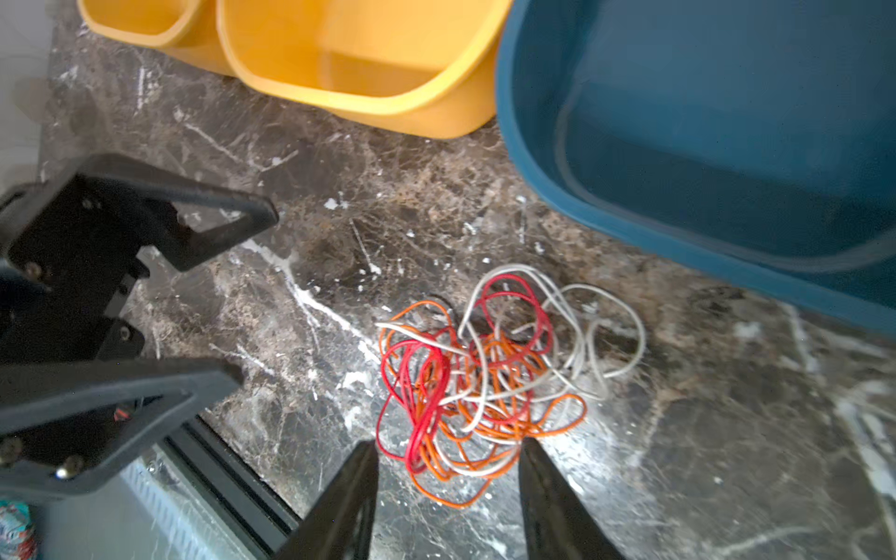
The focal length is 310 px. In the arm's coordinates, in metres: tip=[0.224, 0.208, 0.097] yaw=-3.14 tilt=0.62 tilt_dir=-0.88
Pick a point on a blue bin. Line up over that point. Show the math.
Blue bin: pixel (698, 123)
Spot straight below the gripper: (506, 377)
Gap right in the picture ≈ 0.083 m
Gap up in the picture ≈ 0.113 m
Picture right, in the arm's axes = (cos(yaw), sin(yaw)) = (cos(-3.14), sin(-3.14)) = (-1.000, -0.002)
Picture up, in the arm's axes = (-sin(yaw), cos(yaw)) = (0.002, -1.000)
Move = gap right * picture right + gap up * picture up = 0.083 * (-1.000, -0.002) + 0.113 * (0.002, -1.000) = (-0.083, -0.113) m
Target = tip + move = (0.224, 0.208) + (-0.083, -0.113) = (0.141, 0.095) m
Length of the move = sqrt((-0.083)^2 + (-0.113)^2) = 0.140 m
Lined up before the move (within 0.02 m)? 0.140 >= 0.02, so no
